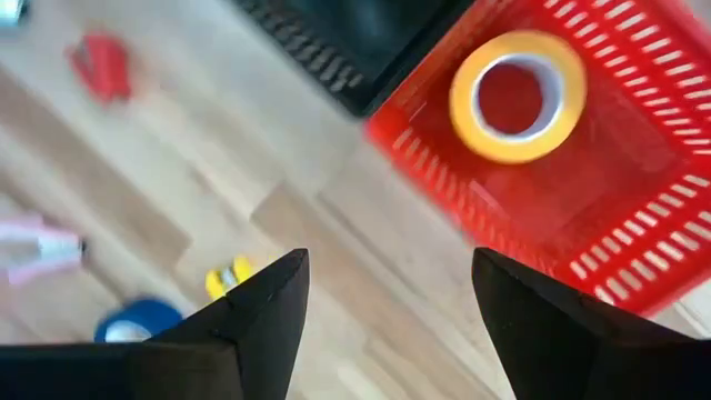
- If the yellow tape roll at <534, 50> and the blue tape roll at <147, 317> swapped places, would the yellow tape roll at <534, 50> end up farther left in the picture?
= yes
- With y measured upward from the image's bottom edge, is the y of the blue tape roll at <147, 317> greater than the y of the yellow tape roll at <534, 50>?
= no
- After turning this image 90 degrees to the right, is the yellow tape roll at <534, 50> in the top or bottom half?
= bottom
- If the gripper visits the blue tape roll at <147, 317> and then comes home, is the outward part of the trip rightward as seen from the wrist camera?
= no
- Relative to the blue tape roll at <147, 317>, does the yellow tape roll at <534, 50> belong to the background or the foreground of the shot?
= the foreground
